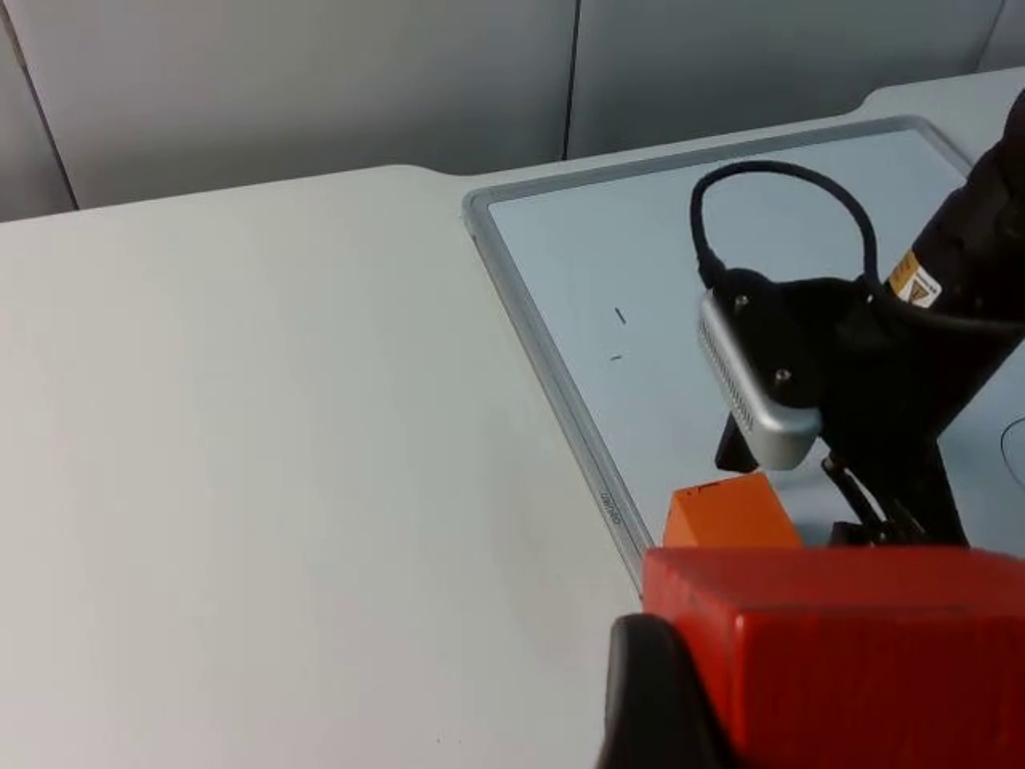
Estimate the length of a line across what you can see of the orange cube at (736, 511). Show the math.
Physical span ≈ 5.7 cm
Edge pixels: (668, 511), (785, 511)
Span in pixels = 785 − 668 = 117 px
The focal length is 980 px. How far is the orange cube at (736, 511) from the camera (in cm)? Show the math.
Distance from the camera = focal length × physical span / span in pixels = 980 × 5.7 / 117 = 47.7 cm
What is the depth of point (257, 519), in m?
0.55
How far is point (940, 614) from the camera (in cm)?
10.1
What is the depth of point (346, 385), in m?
0.61
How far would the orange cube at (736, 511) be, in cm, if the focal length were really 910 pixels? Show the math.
Distance from the camera = focal length × physical span / span in pixels = 910 × 5.7 / 117 = 44.3 cm
